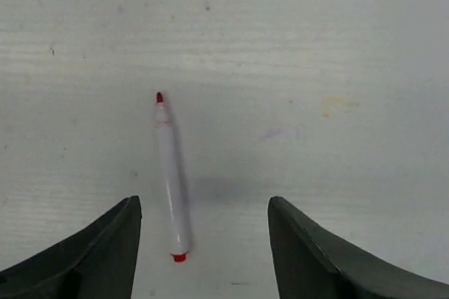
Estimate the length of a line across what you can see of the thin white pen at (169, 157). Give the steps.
True size ≈ 8.8 cm
Endpoints: (162, 95), (182, 261)
Size in the image = sqrt((182 - 162)^2 + (261 - 95)^2) = 167 px
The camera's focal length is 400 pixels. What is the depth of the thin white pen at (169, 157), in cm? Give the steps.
Distance from the camera = focal length * true size / size in the image = 400 * 8.8 / 167 = 21.1 cm
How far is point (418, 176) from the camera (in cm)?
21.3
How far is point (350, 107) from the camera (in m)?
0.209
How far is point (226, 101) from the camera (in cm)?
20.6
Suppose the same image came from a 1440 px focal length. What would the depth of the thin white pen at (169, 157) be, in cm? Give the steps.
Distance from the camera = focal length * true size / size in the image = 1440 * 8.8 / 167 = 75.9 cm
